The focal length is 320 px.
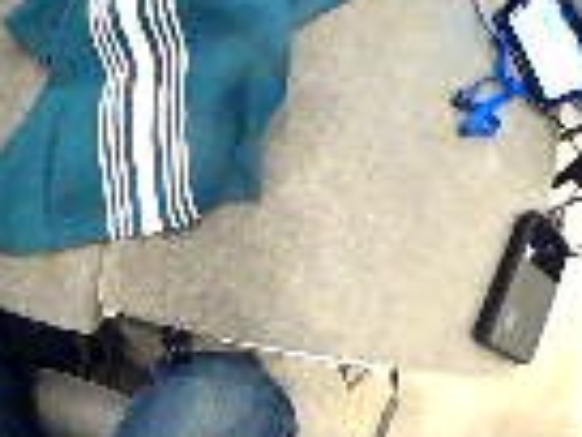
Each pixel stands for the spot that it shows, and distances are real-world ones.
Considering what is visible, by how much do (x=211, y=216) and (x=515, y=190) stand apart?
0.279 m

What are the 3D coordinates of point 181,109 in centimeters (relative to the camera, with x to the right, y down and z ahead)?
(-6.7, -6.6, 20.0)

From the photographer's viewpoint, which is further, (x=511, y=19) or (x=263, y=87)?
(x=511, y=19)

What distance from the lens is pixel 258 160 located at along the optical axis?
222mm

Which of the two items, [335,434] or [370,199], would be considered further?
[335,434]

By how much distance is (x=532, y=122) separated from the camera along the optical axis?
29.1cm

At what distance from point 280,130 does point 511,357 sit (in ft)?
0.929

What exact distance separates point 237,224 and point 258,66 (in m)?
0.106

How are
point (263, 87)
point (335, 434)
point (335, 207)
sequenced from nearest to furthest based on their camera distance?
point (263, 87) → point (335, 207) → point (335, 434)

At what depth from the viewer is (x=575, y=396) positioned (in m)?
0.809

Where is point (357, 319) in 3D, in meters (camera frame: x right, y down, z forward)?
(0.048, 0.077, 0.239)

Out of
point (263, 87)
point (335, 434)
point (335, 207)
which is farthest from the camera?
point (335, 434)

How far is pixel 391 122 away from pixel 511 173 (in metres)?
0.137

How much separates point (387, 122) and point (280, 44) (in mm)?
126

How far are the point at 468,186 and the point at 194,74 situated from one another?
9.23 inches

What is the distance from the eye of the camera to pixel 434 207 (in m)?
0.260

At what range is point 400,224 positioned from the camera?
254 millimetres

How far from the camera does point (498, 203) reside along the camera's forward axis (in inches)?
10.63

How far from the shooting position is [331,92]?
0.263 meters

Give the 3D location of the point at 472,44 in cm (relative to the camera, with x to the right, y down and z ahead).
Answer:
(17.0, -19.5, 29.2)

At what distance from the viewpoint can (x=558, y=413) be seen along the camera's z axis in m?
0.794

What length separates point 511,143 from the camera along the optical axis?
11.10 inches

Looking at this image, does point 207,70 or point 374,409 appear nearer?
point 207,70
